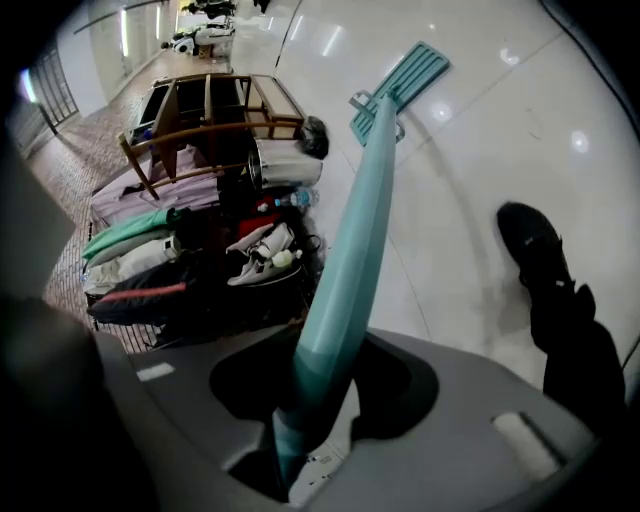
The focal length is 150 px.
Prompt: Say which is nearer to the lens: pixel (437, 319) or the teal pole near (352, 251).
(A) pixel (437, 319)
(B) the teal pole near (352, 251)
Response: (B)

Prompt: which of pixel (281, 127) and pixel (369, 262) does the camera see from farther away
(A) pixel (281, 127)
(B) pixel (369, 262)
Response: (A)

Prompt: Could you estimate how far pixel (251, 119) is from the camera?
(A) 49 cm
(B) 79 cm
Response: (B)

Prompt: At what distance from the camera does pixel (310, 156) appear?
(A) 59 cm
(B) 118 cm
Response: (A)

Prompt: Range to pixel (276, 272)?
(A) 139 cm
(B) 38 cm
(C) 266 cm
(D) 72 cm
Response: (D)

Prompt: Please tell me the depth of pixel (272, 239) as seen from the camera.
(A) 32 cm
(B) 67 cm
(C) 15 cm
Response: (B)

